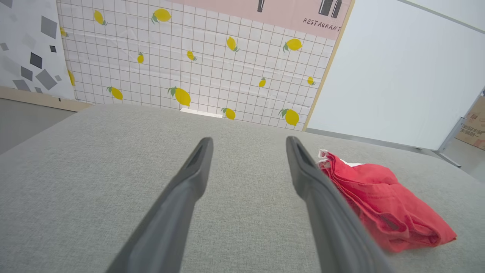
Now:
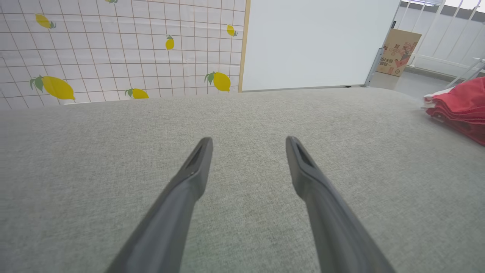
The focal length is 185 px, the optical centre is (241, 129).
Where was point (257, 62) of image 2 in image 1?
[326, 107]
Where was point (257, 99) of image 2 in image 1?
[323, 141]
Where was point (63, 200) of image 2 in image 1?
[236, 162]
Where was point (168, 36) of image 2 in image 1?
[262, 78]
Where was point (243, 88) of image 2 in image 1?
[308, 125]
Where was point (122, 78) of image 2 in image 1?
[223, 100]
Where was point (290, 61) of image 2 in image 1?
[357, 112]
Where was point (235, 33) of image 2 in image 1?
[313, 83]
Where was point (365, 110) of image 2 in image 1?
[404, 169]
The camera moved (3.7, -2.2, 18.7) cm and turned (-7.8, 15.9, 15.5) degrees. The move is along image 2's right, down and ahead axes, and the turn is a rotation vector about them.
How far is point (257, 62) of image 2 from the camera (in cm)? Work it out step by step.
Match in image 1: (326, 107)
Lens distortion: small
With the camera's turn undone = (326, 107) rotated by (7.8, -15.9, -15.5) degrees = (260, 69)
Shift in y = 69 - 62 = 7 px, too small to triangulate
Depth by eye ~ 97.5 cm
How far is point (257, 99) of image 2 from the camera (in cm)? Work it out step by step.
Match in image 1: (323, 141)
Lens distortion: small
With the camera's turn undone = (323, 141) rotated by (7.8, -15.9, -15.5) degrees = (265, 102)
Shift in x = 265 - 257 = 8 px, too small to triangulate
Depth by eye ~ 31.0 cm
